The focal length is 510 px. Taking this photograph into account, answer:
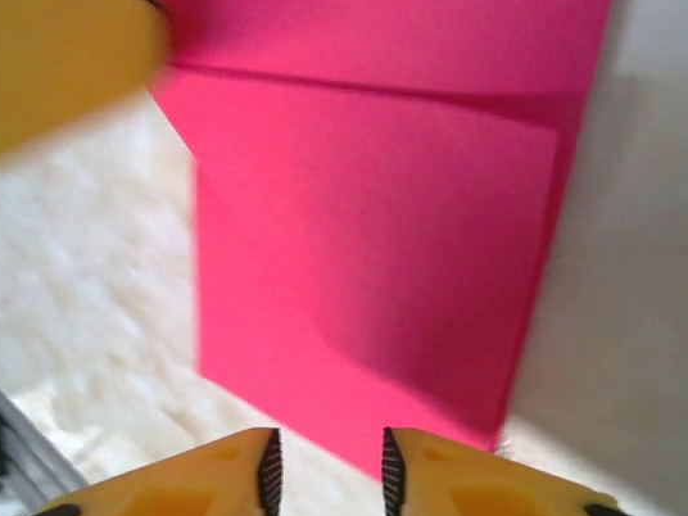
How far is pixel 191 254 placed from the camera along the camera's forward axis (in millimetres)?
149

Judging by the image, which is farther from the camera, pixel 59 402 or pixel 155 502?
pixel 59 402

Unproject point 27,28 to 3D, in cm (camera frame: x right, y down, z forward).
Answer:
(-4.4, -3.2, 6.9)

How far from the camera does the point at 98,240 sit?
0.590ft

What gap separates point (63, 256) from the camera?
0.650 ft

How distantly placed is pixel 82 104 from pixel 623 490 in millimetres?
115

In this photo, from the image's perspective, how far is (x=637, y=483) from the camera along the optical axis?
9.1cm

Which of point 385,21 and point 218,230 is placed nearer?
point 385,21

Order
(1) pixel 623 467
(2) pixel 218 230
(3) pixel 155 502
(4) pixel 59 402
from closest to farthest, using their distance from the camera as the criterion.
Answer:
(3) pixel 155 502 → (1) pixel 623 467 → (2) pixel 218 230 → (4) pixel 59 402

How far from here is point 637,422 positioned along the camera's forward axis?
0.289ft

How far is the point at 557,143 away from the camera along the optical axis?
0.08 meters

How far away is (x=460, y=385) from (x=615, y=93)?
0.06 m

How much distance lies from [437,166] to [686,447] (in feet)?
0.21

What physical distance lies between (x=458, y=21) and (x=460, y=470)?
7.2cm

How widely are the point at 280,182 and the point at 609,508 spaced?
89mm

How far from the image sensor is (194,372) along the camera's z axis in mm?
164

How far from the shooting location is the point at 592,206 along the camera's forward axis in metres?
0.08

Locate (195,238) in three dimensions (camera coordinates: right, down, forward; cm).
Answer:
(-4.3, -0.6, 14.6)

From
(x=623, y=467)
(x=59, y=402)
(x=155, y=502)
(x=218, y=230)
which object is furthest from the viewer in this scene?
(x=59, y=402)

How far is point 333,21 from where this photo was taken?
0.326ft

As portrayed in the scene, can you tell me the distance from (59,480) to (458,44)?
0.968 feet

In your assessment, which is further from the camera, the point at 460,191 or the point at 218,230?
the point at 218,230

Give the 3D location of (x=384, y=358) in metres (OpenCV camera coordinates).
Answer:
(0.009, 0.023, 0.116)
